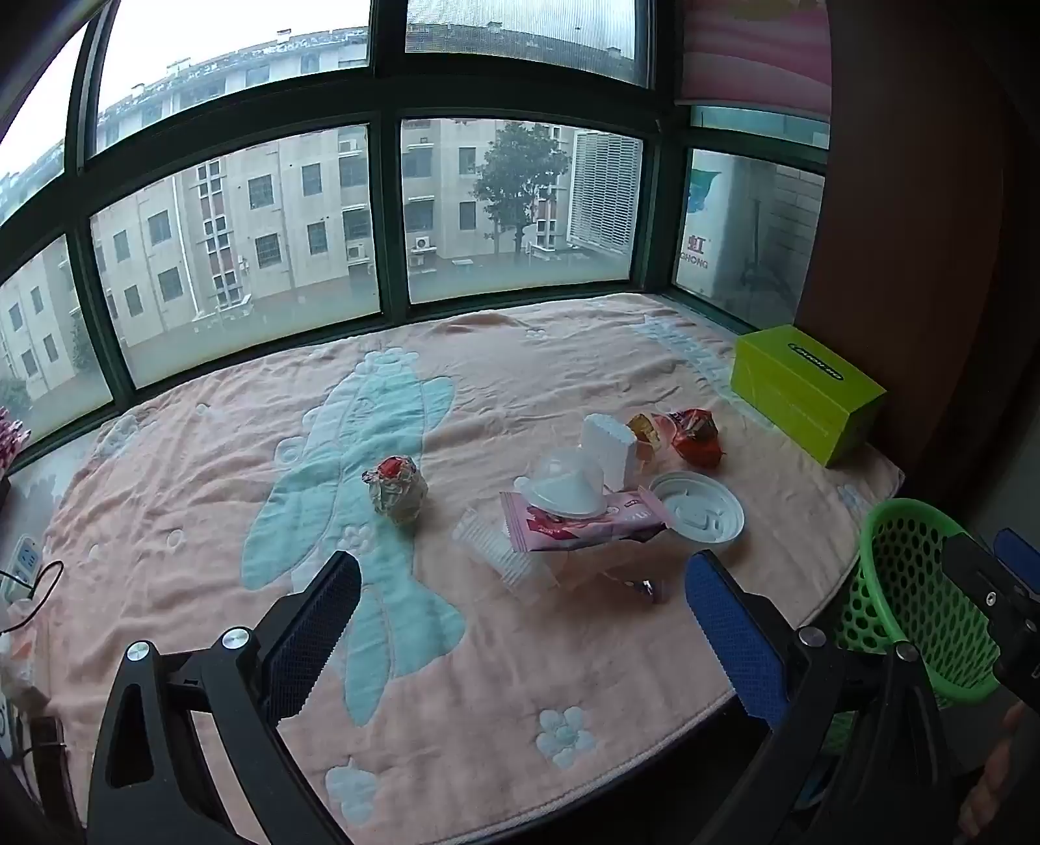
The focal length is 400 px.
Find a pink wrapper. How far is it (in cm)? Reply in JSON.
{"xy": [630, 515], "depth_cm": 29.2}
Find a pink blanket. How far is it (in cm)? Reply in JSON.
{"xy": [463, 711], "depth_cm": 21.7}
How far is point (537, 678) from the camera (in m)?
0.239
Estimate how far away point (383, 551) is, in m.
0.322
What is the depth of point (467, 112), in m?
0.525
